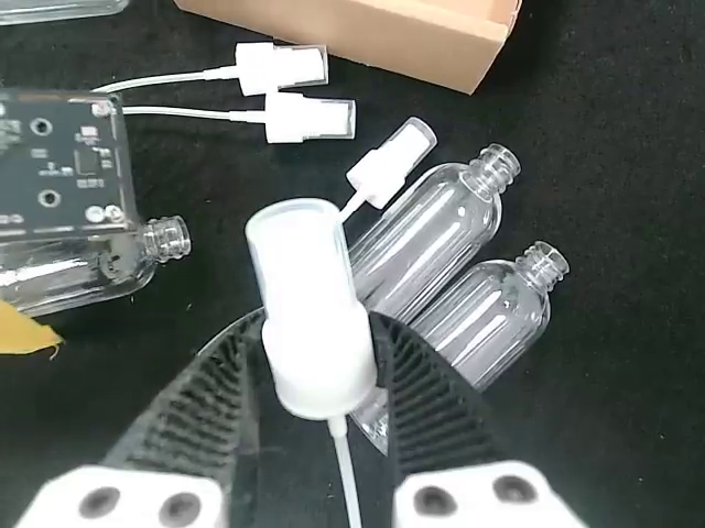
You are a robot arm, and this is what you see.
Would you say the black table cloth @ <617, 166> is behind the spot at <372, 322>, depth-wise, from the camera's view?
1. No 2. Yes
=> 2.
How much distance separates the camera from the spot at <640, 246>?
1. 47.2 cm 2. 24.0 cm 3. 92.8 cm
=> 2.
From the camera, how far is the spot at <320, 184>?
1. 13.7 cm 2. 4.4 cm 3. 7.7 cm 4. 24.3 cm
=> 4.
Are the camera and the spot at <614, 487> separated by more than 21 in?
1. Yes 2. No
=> 2.
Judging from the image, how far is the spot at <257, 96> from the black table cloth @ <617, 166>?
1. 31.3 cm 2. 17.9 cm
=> 2.
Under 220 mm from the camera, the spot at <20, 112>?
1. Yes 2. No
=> 1.
